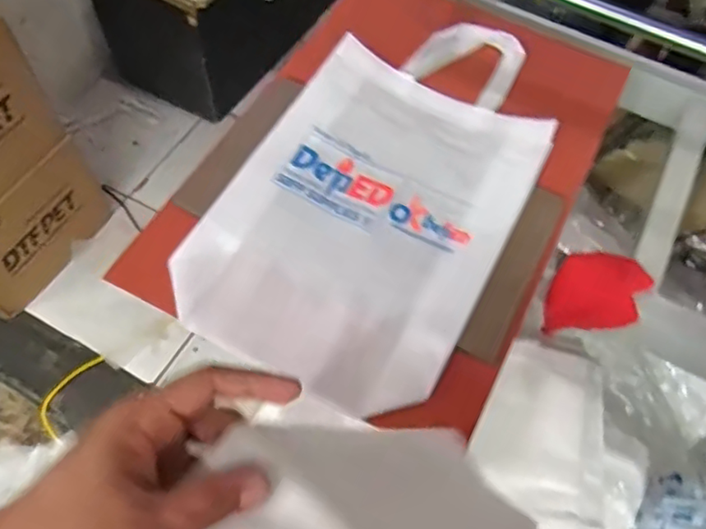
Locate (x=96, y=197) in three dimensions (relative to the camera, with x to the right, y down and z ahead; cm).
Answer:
(-68.0, -17.8, 156.7)

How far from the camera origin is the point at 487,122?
2.389 feet

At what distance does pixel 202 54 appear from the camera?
5.567ft

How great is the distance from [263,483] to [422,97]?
1.860 feet

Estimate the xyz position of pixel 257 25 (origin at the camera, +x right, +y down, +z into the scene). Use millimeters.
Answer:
(-280, -702, 1738)

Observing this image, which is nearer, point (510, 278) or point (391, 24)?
point (510, 278)

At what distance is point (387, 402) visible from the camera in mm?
550

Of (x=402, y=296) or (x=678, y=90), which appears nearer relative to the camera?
(x=402, y=296)

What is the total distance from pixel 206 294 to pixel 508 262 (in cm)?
32.2

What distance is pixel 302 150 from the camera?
0.692 meters

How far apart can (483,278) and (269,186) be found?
10.03 inches

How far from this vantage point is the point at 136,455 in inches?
10.72

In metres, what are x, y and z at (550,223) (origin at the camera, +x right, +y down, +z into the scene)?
(0.221, -0.046, 0.660)

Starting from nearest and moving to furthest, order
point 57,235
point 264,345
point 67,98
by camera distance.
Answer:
point 264,345 < point 57,235 < point 67,98

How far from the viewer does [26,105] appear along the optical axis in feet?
4.023

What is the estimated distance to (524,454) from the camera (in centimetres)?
74.5

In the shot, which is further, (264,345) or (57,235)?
(57,235)

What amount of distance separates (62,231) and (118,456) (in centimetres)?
139.0

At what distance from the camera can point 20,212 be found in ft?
4.369

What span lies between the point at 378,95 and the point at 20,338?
122.2cm

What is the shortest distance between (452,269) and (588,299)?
244mm

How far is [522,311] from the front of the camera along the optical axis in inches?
24.32

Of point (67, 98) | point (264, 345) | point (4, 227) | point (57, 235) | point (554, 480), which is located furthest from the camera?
point (67, 98)
